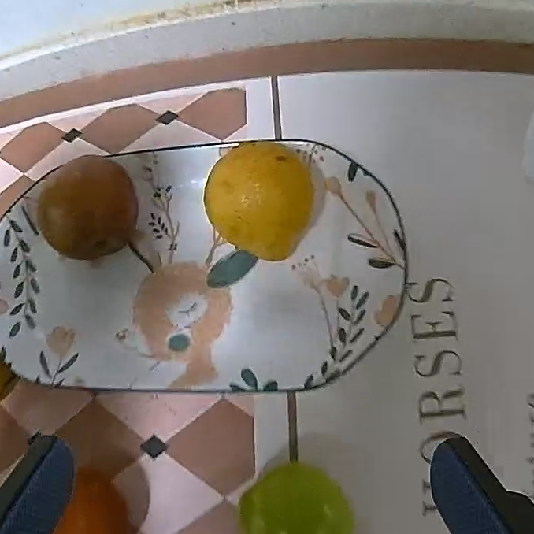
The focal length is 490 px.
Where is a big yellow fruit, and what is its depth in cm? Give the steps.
Location: (258, 201)
Endpoints: (210, 170), (312, 222)
Span in the image = √((312 - 210)² + (222 - 170)²) = 114 px
Real span ≈ 6.5 cm
Depth = focal length × real span / span in the image = 490 × 6.5 / 114 = 27.9 cm
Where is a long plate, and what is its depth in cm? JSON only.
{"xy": [333, 325], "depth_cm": 27.8}
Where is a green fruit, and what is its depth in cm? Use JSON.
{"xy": [295, 518], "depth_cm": 21.7}
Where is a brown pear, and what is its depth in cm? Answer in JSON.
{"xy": [87, 207], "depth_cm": 26.6}
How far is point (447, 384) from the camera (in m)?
0.269
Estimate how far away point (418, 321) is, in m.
0.282
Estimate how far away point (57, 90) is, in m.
0.382
